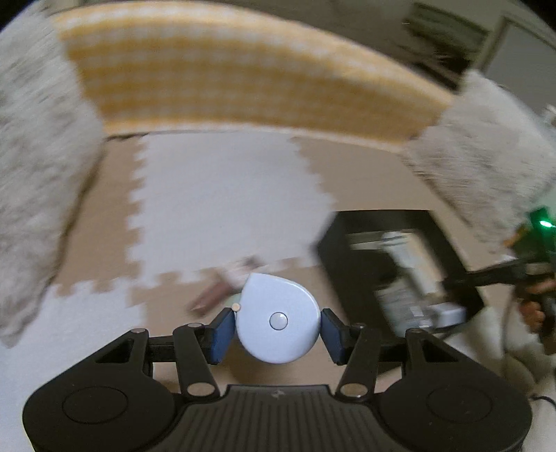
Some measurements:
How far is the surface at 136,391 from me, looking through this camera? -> 5.4 cm.
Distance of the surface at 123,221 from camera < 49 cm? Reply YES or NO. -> YES.
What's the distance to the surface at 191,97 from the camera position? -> 36.7 cm.
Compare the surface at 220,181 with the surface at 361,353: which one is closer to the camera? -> The surface at 361,353.
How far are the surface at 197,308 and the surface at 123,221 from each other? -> 15.4 cm.
